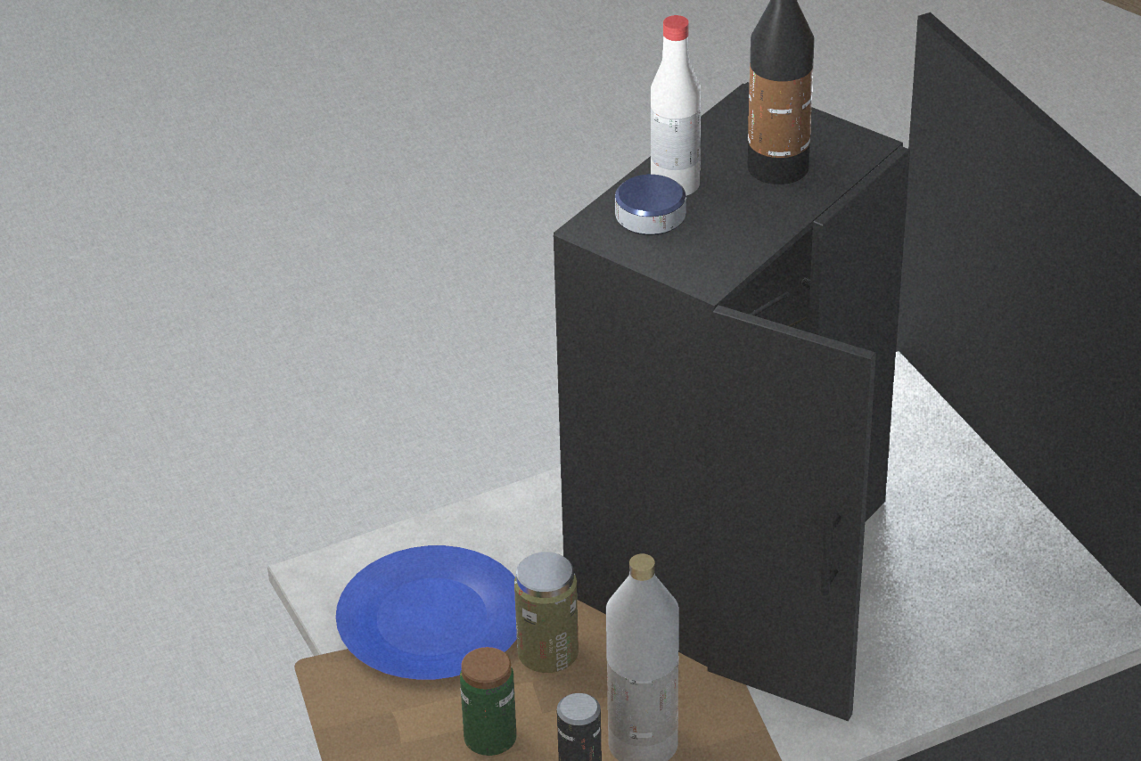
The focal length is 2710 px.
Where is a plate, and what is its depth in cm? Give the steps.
Position in the image: (427, 610)
Edges: (336, 615), (514, 609)
Size in the image = √((514 - 336)² + (615 - 609)²) = 178 px
True size ≈ 23.6 cm
Distance = focal length · true size / size in the image = 2710 · 23.6 / 178 = 359.3 cm
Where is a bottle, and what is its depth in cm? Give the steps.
Position in the image: (676, 110)
Edges: (651, 105), (700, 105)
Size in the image = 700 - 651 = 49 px
True size ≈ 5.8 cm
Distance = focal length · true size / size in the image = 2710 · 5.8 / 49 = 320.8 cm
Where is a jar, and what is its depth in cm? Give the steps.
Position in the image: (546, 612)
Edges: (544, 552), (548, 672)
Size in the image = √((548 - 544)² + (672 - 552)²) = 120 px
True size ≈ 16.2 cm
Distance = focal length · true size / size in the image = 2710 · 16.2 / 120 = 365.9 cm
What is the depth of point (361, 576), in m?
3.645
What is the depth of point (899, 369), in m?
3.980
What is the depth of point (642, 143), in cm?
589.8
